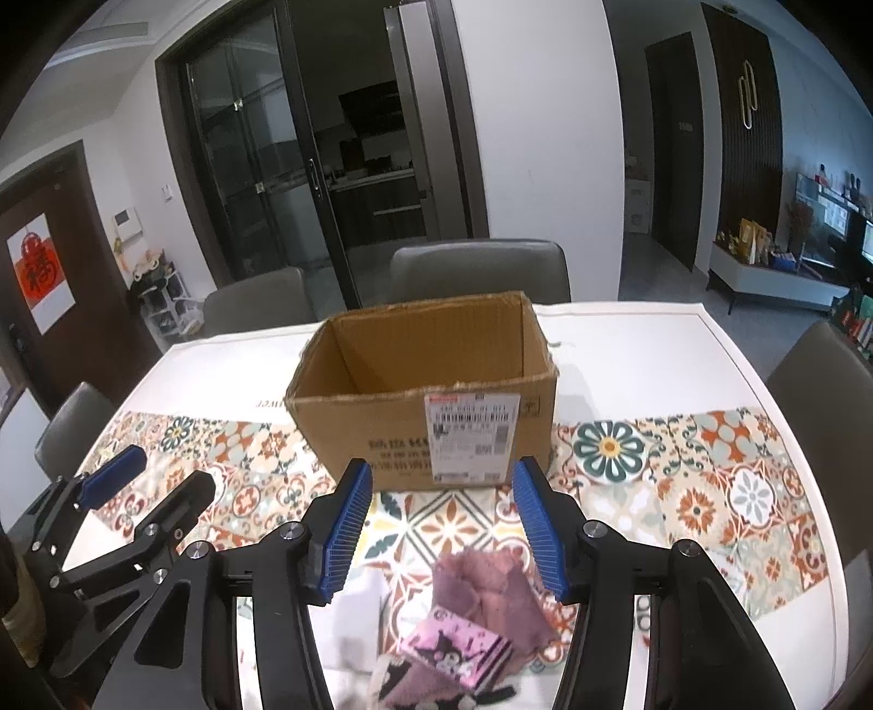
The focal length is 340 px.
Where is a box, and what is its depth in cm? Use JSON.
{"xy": [368, 373], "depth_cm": 42.7}
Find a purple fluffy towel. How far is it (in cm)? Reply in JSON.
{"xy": [486, 587], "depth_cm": 25.0}
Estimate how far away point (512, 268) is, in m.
0.619
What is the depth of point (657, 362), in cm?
44.1
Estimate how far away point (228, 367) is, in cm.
63.4
